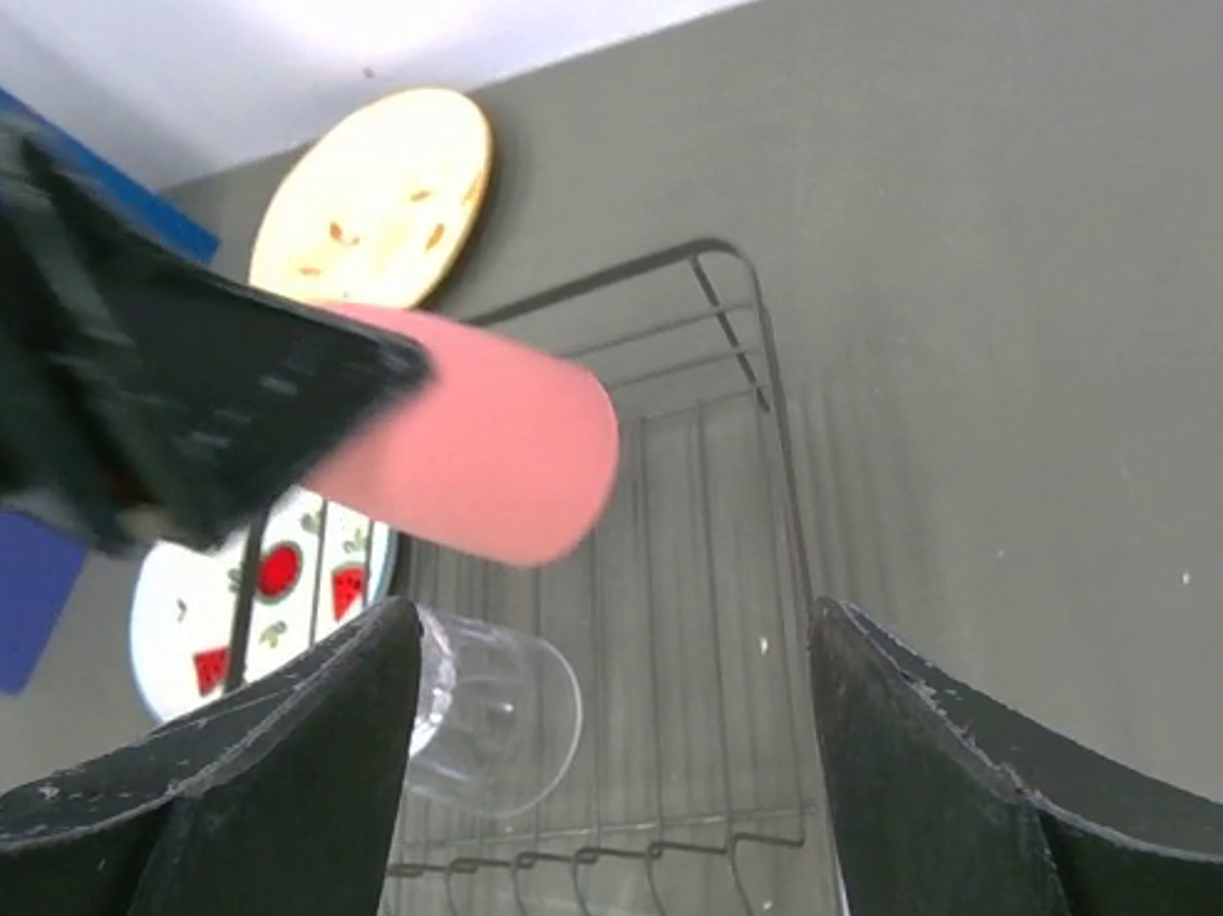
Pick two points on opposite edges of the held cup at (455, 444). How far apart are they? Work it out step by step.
Physical size ≈ 6.8 cm
Edge pixels: (426, 540), (490, 334)
Size in pixels = √((490 - 426)² + (540 - 334)²) = 216 px
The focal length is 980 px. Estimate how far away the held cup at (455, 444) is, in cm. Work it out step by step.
Distance = focal length · physical size / size in pixels = 980 · 6.8 / 216 = 30.9 cm
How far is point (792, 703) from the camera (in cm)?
41.4
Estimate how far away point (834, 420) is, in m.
0.457
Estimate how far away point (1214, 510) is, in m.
0.367
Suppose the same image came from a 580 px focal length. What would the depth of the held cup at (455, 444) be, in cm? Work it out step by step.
Distance = focal length · physical size / size in pixels = 580 · 6.8 / 216 = 18.3 cm
